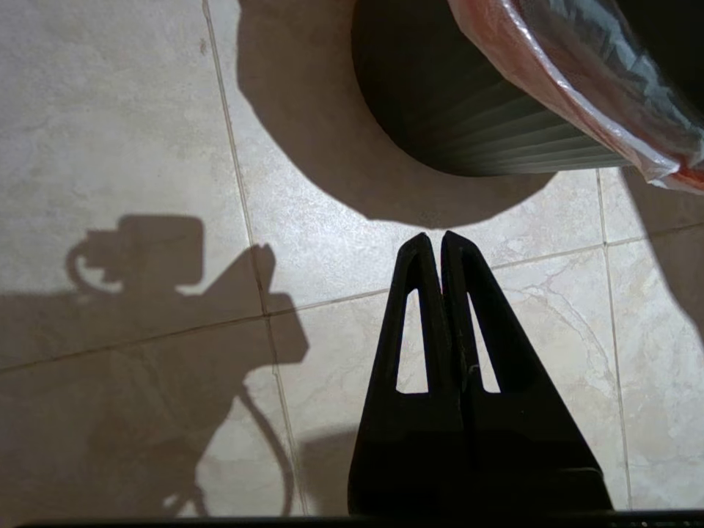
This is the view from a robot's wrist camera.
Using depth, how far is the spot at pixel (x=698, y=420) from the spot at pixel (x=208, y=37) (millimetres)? 563 millimetres.
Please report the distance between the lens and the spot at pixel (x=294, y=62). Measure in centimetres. 35.1 centimetres.
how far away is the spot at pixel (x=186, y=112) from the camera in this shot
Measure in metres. 0.339 metres.
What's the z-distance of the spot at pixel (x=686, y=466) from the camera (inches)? 17.9 inches.
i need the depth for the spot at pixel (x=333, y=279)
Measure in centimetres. 36.8 centimetres.
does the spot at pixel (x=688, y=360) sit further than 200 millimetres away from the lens Yep.
